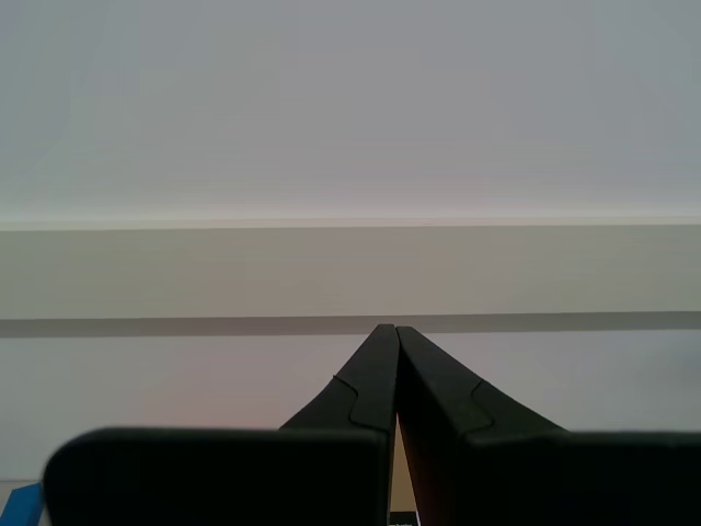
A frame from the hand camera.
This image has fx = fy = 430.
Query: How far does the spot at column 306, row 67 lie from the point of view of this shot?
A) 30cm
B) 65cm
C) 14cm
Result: C
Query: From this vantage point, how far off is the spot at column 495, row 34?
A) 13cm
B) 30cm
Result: A
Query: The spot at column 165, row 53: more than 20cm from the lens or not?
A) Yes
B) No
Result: B
